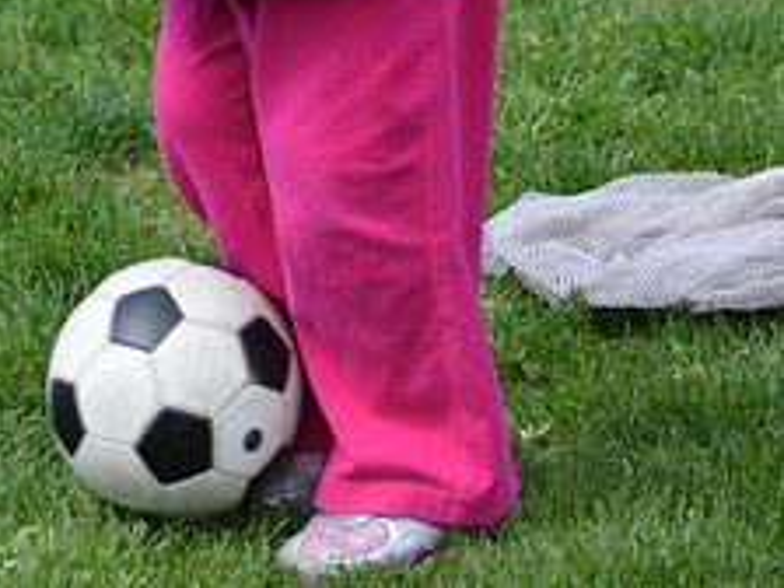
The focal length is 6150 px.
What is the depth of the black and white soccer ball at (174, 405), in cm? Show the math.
Opposite edges: (175, 256), (177, 520)
True span ≈ 30.1 cm
Apparent span = √((177 − 175)² + (520 − 256)²) = 264 px
Depth = focal length × true span / apparent span = 6150 × 30.1 / 264 = 701.2 cm
